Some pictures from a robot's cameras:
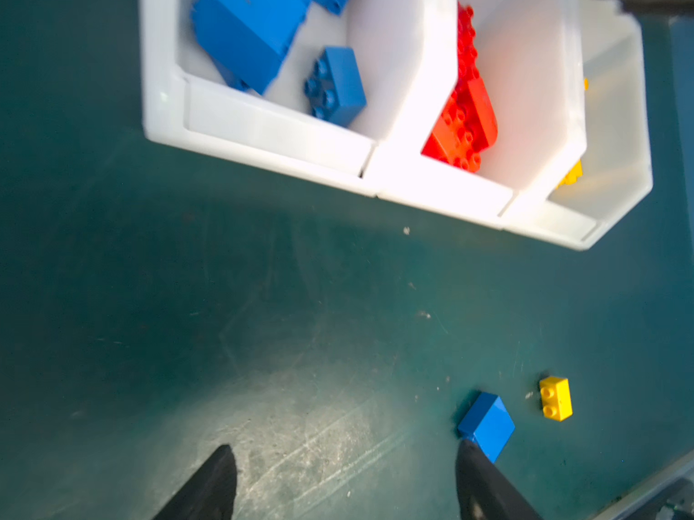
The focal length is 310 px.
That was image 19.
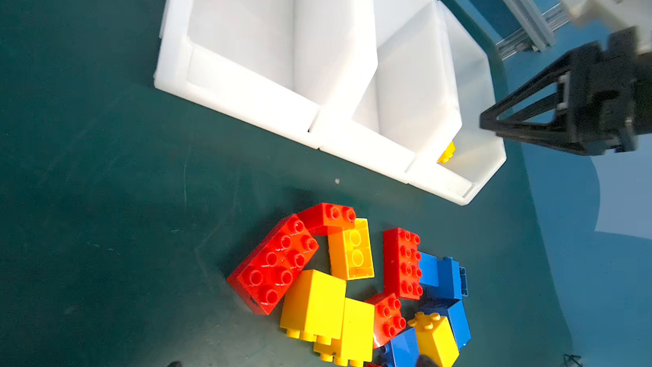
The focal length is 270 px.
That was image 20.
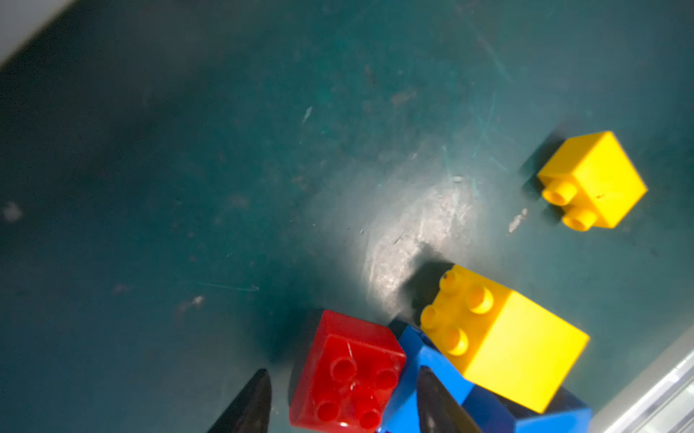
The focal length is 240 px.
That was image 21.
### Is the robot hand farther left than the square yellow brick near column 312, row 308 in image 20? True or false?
true

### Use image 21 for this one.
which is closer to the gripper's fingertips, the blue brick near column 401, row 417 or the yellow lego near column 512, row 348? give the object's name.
blue brick

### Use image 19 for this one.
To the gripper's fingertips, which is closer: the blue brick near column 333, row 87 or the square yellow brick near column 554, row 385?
blue brick

